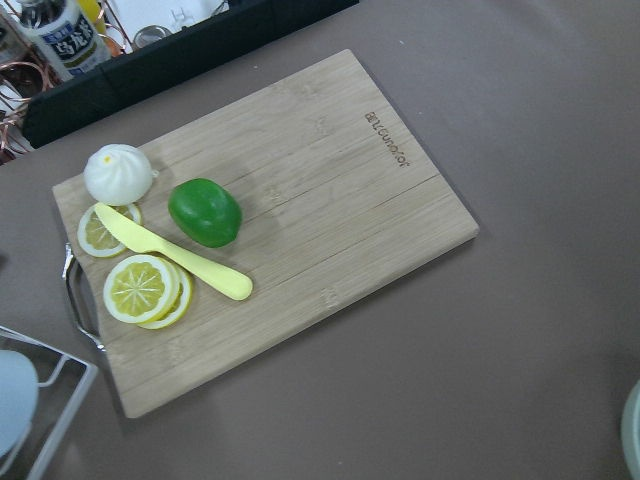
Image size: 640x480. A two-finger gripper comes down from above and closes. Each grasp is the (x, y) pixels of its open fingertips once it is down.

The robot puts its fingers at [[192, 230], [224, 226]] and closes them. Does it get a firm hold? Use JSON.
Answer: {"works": false, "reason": "too_narrow"}

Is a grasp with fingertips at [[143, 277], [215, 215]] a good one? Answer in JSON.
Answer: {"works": false, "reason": "finger_hits_object"}

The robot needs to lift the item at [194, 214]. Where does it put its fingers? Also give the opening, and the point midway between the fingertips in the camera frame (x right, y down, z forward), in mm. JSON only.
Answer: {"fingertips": [[180, 247], [240, 191]], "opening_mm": 71, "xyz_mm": [-95, -21, 406]}

